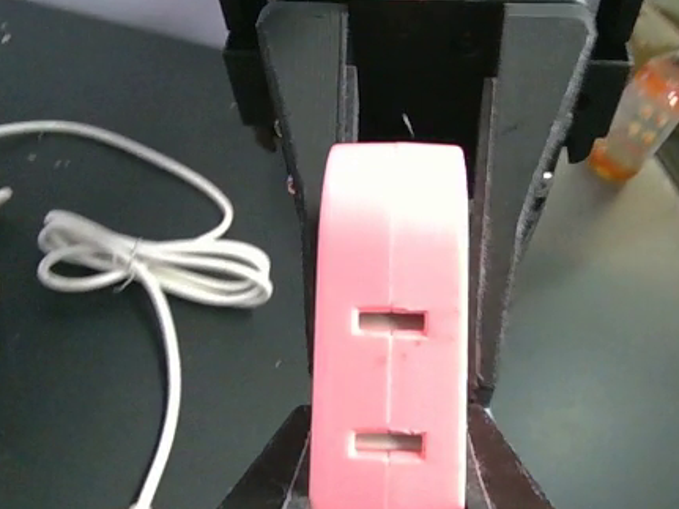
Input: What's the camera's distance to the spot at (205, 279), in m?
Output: It's roughly 0.484 meters from the lens.
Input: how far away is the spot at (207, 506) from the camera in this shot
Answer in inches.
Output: 15.3 inches, roughly.
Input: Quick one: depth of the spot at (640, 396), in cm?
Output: Maybe 55.8 centimeters.
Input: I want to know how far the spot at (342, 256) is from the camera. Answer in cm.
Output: The camera is 6.7 centimeters from the spot at (342, 256).
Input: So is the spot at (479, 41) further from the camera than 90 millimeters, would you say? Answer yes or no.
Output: yes
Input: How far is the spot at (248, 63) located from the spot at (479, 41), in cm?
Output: That's roughly 5.8 centimeters.
